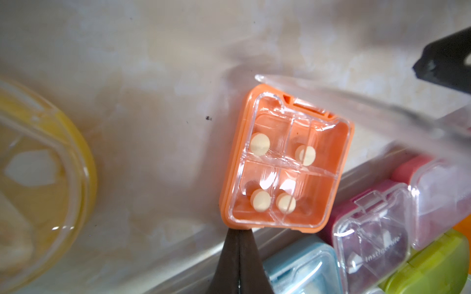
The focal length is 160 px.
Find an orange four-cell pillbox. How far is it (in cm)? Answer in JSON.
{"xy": [306, 134], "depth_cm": 9.7}
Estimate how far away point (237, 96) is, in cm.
8.8
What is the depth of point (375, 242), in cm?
11.5
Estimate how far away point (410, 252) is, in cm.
12.8
